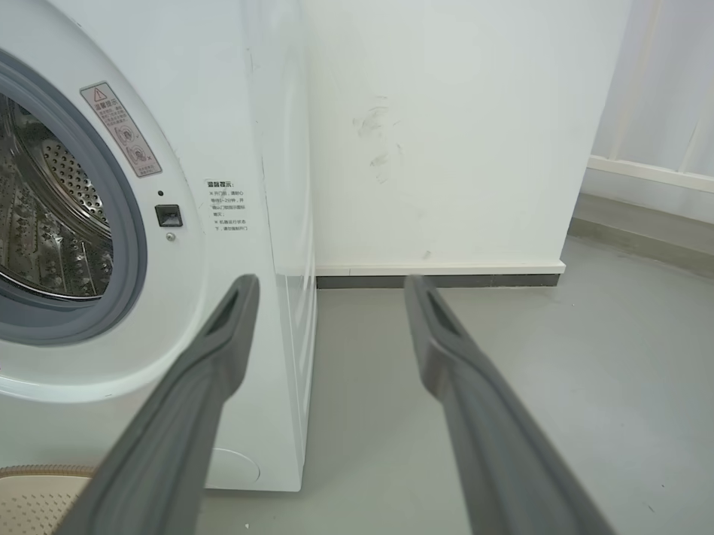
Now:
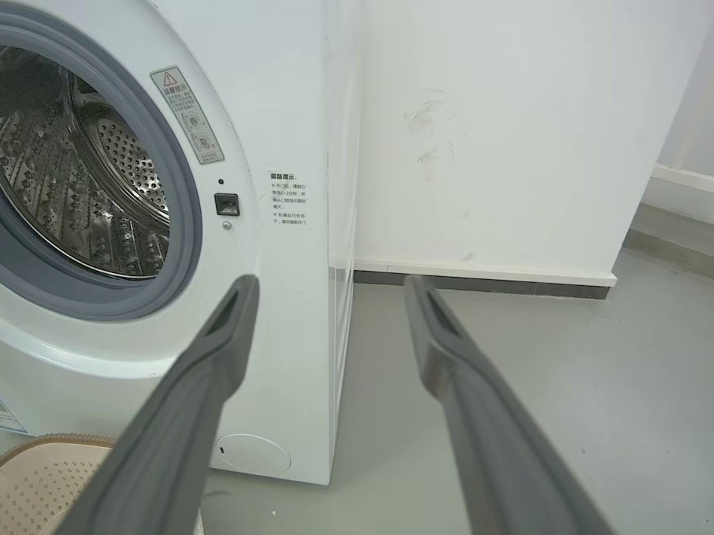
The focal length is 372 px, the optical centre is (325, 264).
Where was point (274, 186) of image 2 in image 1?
[212, 194]
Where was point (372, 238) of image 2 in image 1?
[332, 244]
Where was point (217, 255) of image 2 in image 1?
[164, 268]
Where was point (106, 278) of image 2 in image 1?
[55, 301]
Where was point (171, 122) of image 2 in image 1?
[105, 137]
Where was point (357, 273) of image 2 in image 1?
[319, 279]
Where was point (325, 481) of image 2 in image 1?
[296, 488]
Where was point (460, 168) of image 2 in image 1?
[409, 170]
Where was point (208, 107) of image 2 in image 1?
[141, 120]
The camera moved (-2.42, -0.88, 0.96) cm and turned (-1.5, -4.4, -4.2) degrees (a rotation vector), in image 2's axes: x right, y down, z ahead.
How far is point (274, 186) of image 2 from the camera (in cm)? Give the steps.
In image 1: (212, 194)
Lens distortion: small
Without the rotation = (212, 194) rotated by (1.5, 4.4, 4.2) degrees = (248, 178)
Disparity in x = 248 - 274 = -26 px
Pixels from centre = 248 - 325 = -77 px
Depth = (focal length * move right - pixels from centre * move ahead) / disparity = (372 * (-2.42) - (-77) * 0.96) / (-26) = (-900.24 - (-73.92)) / (-26) = -826.32 / (-26) = 31.8 cm
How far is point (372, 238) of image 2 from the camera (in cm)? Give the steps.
In image 1: (332, 244)
Lens distortion: small
Without the rotation = (332, 244) rotated by (1.5, 4.4, 4.2) degrees = (363, 236)
Disparity in x = 363 - 372 = -9 px, too small to triangulate
Estimated depth ≈ 100.1 cm
